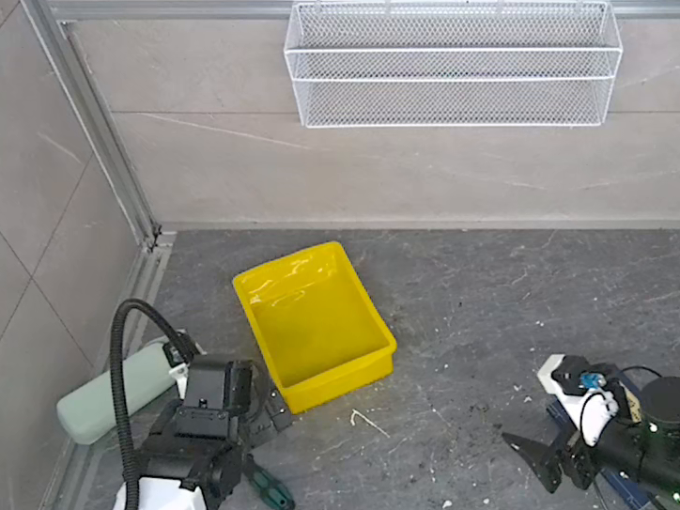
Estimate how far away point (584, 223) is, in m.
1.264
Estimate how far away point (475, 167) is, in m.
1.176
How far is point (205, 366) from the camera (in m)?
0.637
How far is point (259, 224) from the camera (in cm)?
126.7
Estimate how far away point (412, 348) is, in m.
1.068
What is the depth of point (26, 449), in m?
0.922
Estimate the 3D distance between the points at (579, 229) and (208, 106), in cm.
66.3
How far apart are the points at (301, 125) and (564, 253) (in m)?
0.504
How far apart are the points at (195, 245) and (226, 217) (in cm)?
7.9
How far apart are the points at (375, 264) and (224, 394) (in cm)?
56.1
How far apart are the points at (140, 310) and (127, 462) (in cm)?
17.5
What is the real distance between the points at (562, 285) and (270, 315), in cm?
48.4
